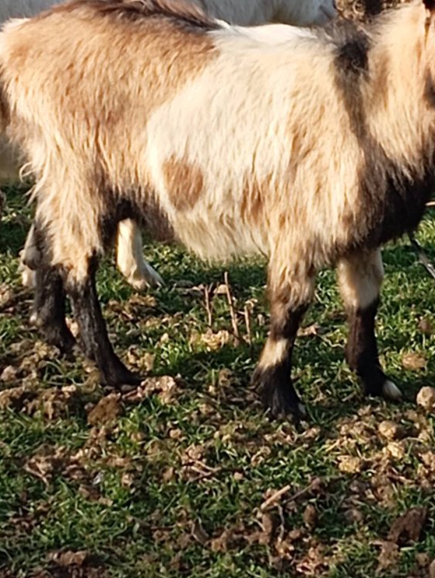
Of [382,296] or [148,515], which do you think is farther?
[382,296]

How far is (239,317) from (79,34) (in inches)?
58.0

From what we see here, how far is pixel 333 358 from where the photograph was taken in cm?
475

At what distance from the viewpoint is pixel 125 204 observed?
443cm

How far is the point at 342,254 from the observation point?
13.5ft

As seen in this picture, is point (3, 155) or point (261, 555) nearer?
point (261, 555)

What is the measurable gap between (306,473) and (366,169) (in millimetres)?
1096

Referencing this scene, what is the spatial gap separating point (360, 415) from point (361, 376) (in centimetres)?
20

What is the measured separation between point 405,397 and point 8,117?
191cm

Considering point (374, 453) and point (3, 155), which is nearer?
point (374, 453)

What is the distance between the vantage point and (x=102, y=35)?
4240mm

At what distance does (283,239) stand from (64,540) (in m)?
1.31

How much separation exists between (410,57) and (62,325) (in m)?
1.90

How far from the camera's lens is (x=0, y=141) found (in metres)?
4.79

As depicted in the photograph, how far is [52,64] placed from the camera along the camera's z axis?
4281 mm

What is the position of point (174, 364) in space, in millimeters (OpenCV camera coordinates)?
(-176, 310, 4695)

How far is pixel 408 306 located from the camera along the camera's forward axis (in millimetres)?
5115

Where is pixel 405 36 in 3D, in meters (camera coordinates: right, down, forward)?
(0.65, -0.87, 3.86)

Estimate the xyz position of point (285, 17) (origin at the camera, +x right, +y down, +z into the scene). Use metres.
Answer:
(0.35, -1.42, 5.87)

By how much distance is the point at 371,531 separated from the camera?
377 centimetres

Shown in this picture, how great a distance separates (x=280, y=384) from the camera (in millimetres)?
4324
